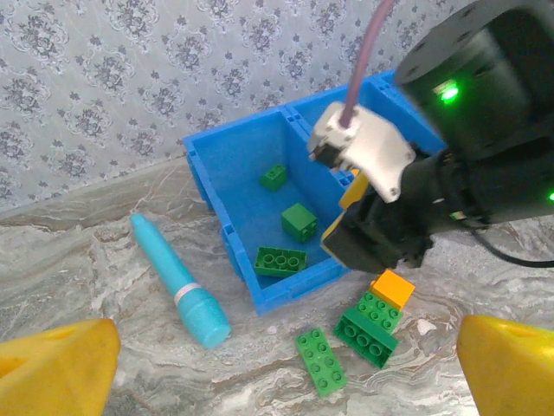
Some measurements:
What are the coordinates, in metres, of the teal tube in a camera-centered frame with axes x right, y down, z forward? -> (-0.086, 0.118, 0.373)
